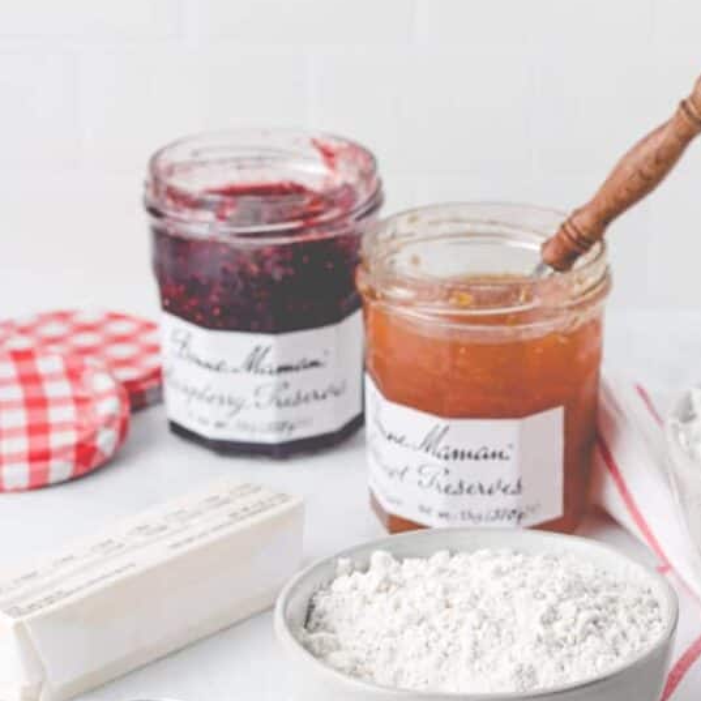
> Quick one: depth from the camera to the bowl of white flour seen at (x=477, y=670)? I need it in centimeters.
75.7 cm
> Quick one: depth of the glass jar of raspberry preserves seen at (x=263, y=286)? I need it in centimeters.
99.1 cm
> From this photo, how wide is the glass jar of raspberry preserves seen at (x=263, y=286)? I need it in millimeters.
70 mm
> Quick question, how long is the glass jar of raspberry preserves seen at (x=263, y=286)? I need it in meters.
0.116 m
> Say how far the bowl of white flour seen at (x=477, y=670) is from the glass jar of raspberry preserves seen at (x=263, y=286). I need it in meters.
0.274 m
